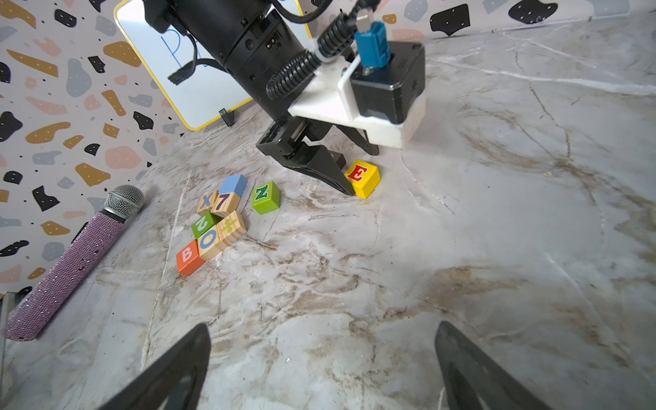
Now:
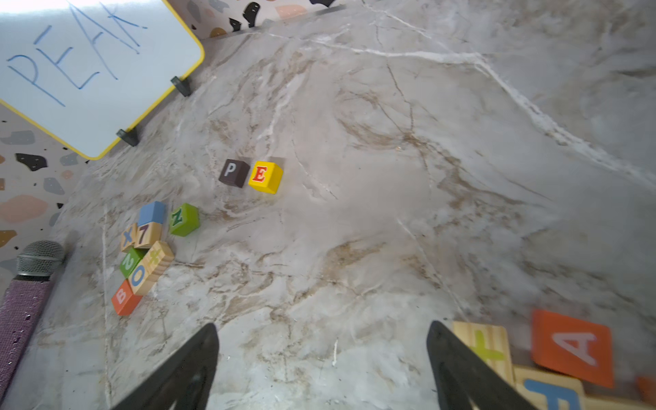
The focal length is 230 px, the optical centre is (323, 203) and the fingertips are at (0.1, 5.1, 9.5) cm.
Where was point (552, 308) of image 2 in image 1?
out of view
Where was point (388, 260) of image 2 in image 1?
[533, 304]
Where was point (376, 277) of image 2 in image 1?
[511, 322]
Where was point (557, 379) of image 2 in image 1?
out of view
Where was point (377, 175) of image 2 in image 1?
[514, 199]
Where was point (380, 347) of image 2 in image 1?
out of view
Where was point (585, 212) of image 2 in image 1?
out of view
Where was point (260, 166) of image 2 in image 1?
[359, 165]
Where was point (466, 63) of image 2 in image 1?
[653, 96]
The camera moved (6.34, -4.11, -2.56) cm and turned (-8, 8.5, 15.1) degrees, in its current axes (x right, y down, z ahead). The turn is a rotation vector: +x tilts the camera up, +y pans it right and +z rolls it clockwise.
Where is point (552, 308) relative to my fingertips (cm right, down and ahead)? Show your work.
Same point in image 1: out of view, so can't triangulate
Estimated depth ≈ 14.9 cm
Right of the camera ≈ 14.9 cm
Down from the camera ≈ 6.4 cm
Offset = (right, down, depth) − fingertips = (14.9, 6.4, 14.9) − (0.1, 5.1, 9.5) = (14.8, 1.3, 5.4) cm
Between the fingers? no
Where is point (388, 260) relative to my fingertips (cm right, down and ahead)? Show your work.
Same point in image 1: (533, 304)
Lens distortion: small
Corrected for the turn = (533, 304) rotated by (8, -8.5, -15.1) degrees = (484, 214)
Disparity in x = 484 − 388 = 96 px
Pixels from centre = 484 − 323 = 161 px
Depth = (focal length × move right − pixels from centre × move ahead) ÷ disparity = (230 × 6.34 − 161 × (-2.56)) ÷ 96 = (1458.2 − (-412.16)) ÷ 96 = 1870.36 ÷ 96 = 19.5 cm
Right of the camera ≈ 5.6 cm
Down from the camera ≈ 4.5 cm
Offset = (right, down, depth) − fingertips = (5.6, 4.5, 19.5) − (0.1, 5.1, 9.5) = (5.5, -0.6, 10.0) cm
Between the fingers? no
